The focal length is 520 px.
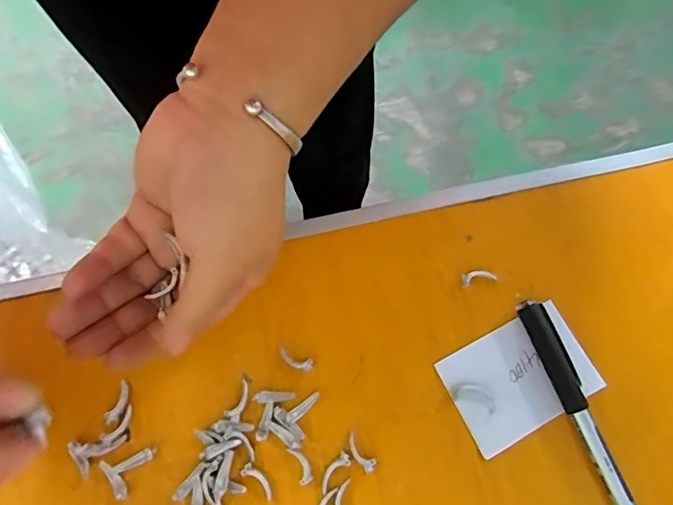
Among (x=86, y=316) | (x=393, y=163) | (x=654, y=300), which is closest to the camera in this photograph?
(x=86, y=316)

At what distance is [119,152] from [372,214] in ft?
2.930

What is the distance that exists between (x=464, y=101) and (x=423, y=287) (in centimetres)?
94.3

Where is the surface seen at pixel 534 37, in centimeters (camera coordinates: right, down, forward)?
(46.4, -50.3, 119.2)

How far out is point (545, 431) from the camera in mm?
254

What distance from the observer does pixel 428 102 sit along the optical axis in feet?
3.712

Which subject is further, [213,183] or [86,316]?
[86,316]

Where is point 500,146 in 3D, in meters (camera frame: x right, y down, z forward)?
(0.343, -0.220, 1.063)

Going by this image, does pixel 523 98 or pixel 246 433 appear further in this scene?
pixel 523 98

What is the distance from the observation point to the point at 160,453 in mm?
265

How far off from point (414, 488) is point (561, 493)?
7.1 centimetres

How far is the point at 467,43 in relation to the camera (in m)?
1.142

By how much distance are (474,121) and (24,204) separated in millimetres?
836

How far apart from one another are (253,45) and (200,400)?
17.5cm

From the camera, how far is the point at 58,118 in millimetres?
1115

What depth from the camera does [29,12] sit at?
1137mm

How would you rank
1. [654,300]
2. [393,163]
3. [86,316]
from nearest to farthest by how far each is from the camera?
[86,316] → [654,300] → [393,163]

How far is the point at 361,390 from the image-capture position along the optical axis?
0.876 feet

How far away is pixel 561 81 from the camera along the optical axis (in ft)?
3.680

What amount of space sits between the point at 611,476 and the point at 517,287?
10.0cm

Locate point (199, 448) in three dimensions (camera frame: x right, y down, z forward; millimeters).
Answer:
(-68, 98, 265)

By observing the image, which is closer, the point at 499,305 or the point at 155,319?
the point at 155,319

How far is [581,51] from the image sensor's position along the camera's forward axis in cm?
118.7
